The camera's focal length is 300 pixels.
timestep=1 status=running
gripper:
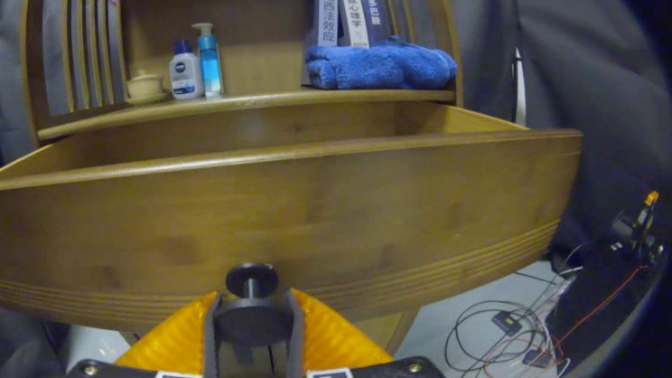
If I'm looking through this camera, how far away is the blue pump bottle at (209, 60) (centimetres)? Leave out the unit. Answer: 48
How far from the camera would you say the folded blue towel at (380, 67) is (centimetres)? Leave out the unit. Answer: 31
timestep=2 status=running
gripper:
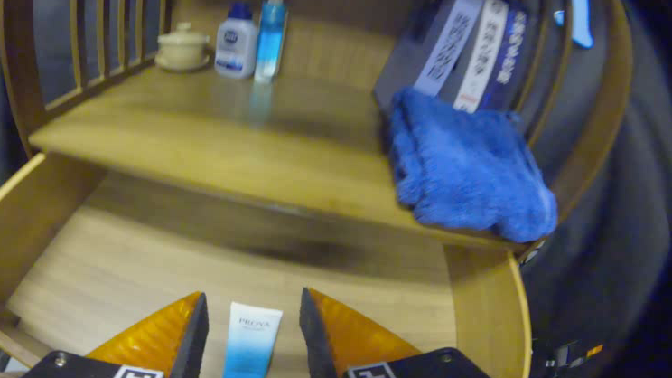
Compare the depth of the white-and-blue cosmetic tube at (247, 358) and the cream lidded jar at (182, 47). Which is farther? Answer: cream lidded jar
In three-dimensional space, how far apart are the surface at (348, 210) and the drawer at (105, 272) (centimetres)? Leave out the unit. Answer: 24
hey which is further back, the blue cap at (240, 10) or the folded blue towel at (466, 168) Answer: blue cap
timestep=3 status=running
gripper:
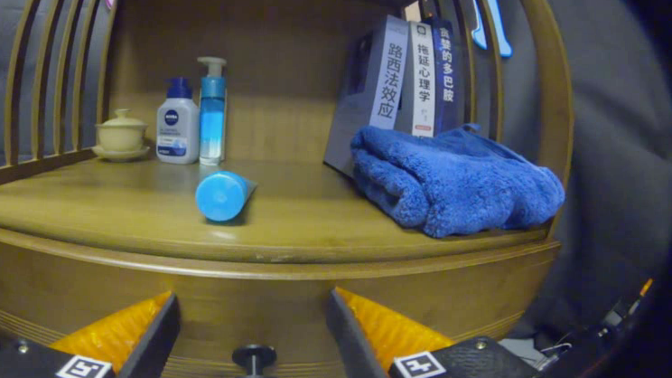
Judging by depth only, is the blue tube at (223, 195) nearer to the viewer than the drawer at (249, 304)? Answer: No.
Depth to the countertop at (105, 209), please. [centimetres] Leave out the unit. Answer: 16
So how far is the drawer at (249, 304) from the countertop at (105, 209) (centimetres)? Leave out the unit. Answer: 13
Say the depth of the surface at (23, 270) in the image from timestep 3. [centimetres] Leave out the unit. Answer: 9
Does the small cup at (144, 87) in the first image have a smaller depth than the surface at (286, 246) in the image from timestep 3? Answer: No.
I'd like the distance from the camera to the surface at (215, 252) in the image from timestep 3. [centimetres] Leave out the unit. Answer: 14
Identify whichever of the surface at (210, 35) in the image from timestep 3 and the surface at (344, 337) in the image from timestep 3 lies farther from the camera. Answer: surface at (210, 35) in the image from timestep 3
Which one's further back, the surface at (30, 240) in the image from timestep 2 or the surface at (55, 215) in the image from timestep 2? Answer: surface at (55, 215) in the image from timestep 2
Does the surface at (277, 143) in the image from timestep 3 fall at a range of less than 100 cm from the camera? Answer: Yes.
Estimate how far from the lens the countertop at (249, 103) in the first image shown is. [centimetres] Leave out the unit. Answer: 28
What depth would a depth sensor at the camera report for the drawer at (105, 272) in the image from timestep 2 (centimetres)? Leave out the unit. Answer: 21
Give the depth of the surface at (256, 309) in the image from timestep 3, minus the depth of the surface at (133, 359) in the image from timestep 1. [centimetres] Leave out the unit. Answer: 8
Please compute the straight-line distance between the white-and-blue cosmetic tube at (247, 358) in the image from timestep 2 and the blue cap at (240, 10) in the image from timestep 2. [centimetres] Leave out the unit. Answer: 48
